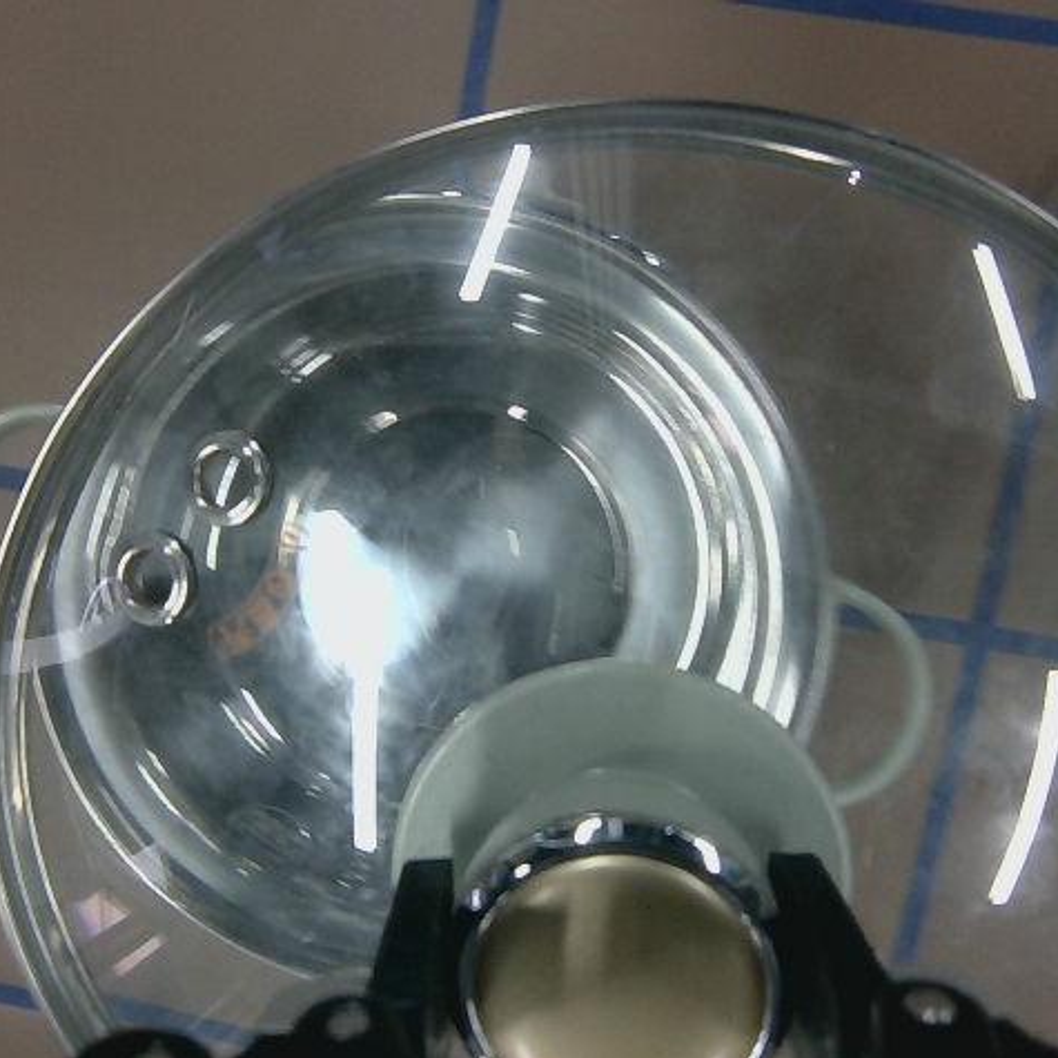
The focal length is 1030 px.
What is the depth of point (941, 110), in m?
0.392
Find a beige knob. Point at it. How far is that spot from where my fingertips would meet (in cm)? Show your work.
Where the fingertips would meet: at (608, 915), depth ≈ 16.0 cm
Beige knob: at (618, 958), depth ≈ 13.0 cm
Forward = object depth - fingertip depth = 13.0 - 16.0 = -3.0 cm
Right of the fingertips ≈ -0.1 cm
Down from the fingertips ≈ -0.6 cm
Distance = √(forward² + right² + down²) = √((-3.0)² + (-0.1)² + (-0.6)²) = 3.1 cm
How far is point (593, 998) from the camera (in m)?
0.130
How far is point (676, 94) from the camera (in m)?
0.399
